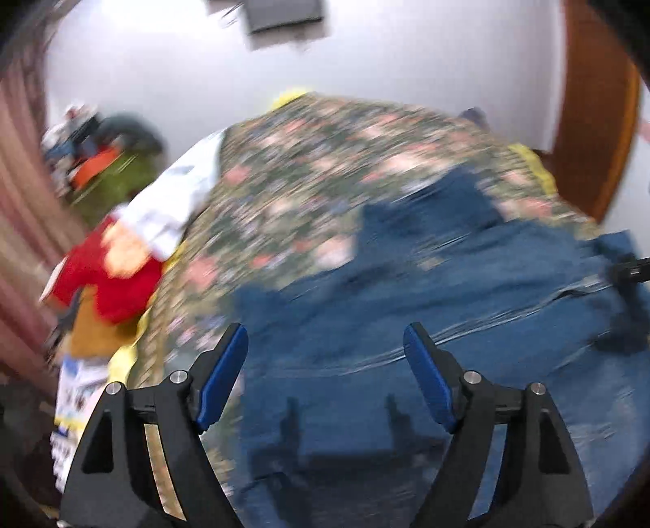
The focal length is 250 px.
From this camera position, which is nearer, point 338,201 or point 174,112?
point 338,201

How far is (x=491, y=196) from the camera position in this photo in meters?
0.31

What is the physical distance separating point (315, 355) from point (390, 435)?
0.12 meters

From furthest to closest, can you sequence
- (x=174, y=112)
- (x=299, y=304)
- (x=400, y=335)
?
(x=174, y=112), (x=299, y=304), (x=400, y=335)

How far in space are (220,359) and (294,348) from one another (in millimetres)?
181

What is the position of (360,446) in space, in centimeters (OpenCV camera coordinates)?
(3.2, 17.5, 18.6)

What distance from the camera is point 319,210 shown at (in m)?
0.38

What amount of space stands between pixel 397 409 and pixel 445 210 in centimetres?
23.9

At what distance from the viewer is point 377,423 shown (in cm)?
19.8

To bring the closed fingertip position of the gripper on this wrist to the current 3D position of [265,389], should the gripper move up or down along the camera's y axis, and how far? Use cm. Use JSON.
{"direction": "down", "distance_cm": 9.1}

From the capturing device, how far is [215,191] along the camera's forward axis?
517mm

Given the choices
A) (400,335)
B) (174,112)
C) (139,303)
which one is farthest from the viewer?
(174,112)

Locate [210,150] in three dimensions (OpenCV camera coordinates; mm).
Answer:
(-332, -318, 605)

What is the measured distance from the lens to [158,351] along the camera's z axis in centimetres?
23.1

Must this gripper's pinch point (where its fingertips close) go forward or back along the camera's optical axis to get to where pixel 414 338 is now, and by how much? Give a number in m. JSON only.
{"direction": "back", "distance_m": 0.032}

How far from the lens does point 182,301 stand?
287 millimetres

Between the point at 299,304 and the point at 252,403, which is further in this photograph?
the point at 299,304

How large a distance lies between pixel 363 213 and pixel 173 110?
4.893 feet

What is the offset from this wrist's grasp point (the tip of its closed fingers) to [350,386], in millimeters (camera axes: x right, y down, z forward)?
(24, 93, 100)

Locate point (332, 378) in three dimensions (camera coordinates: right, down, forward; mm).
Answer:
(6, 121, 239)

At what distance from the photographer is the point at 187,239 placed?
0.42 meters

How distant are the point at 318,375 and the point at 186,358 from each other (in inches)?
5.80

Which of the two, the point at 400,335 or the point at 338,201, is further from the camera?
the point at 338,201

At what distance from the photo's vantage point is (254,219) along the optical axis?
38.2 cm

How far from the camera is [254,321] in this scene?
26.1 centimetres

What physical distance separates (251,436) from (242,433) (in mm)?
13

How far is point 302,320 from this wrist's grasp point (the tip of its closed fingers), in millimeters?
148
